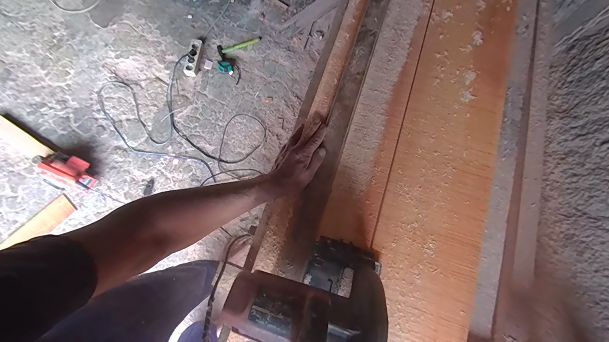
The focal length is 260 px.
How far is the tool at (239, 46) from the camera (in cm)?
147.5
